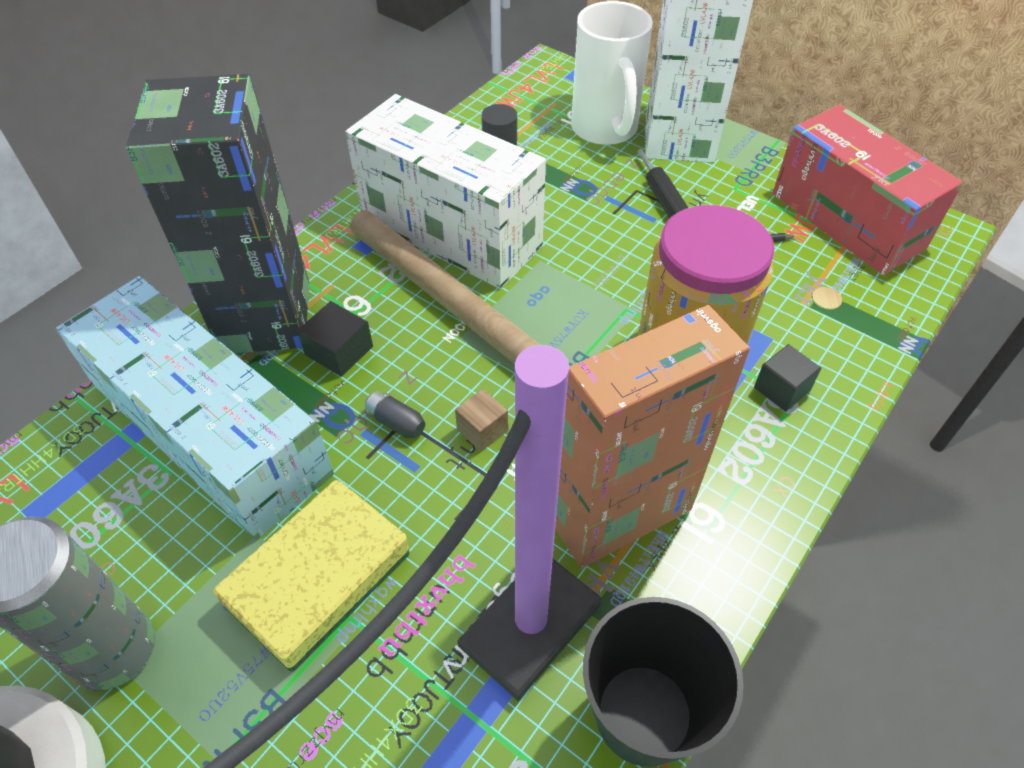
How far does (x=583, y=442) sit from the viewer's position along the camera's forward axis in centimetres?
45.0

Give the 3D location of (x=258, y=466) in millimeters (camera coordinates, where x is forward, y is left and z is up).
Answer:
(522, 163, -53)

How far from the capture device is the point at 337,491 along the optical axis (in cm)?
55.9

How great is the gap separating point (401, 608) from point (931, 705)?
131.8 cm

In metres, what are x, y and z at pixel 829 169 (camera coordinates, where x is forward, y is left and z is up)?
(0.715, -0.279, 0.189)

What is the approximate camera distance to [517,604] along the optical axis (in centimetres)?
48.5

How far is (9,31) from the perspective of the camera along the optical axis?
259.5 cm

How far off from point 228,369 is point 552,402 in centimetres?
33.3

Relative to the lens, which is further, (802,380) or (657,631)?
(802,380)

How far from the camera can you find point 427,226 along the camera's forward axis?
0.712 m

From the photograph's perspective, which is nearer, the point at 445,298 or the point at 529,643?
the point at 529,643

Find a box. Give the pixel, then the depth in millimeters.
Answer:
[200,404], 551 millimeters

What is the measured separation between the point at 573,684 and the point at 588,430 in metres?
0.177

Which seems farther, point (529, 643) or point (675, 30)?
point (675, 30)

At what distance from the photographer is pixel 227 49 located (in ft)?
8.296

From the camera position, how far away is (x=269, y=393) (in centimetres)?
55.7

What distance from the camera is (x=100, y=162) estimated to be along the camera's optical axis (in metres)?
2.193

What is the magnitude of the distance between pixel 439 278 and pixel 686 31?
0.308m
